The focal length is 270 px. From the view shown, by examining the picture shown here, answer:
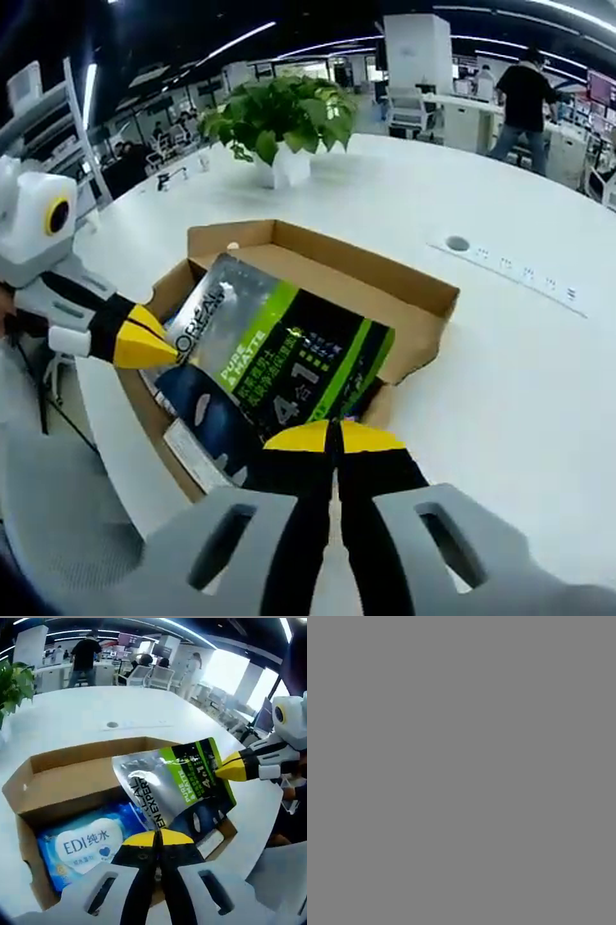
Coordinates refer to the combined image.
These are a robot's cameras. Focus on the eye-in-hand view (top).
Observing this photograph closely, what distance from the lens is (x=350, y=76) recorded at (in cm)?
421.3

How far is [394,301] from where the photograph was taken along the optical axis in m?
0.302

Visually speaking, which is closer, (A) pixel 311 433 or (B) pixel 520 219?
(A) pixel 311 433

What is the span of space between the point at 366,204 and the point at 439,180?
22.8 centimetres

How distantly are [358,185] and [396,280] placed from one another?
14.66 inches

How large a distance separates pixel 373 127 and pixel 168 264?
4.248 metres

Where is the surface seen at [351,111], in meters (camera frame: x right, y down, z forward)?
(0.097, -0.497, 0.550)

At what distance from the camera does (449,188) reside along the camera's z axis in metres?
0.514

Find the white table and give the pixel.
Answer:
(565, 385)

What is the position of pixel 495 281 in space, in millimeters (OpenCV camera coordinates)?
(266, -37, 316)

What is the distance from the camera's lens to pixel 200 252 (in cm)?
34.1

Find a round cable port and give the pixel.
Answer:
(458,243)

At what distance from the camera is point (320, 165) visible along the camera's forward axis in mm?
725

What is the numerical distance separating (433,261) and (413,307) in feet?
0.385

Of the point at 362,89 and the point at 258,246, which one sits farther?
the point at 362,89

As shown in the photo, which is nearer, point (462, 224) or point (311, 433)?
point (311, 433)

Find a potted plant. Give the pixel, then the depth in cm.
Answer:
(283, 122), 47.8 cm

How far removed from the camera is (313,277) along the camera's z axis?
32.9 centimetres

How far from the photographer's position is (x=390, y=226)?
444 millimetres

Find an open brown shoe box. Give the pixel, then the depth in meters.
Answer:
[347, 257], 0.345 meters

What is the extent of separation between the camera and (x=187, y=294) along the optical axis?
1.127 feet
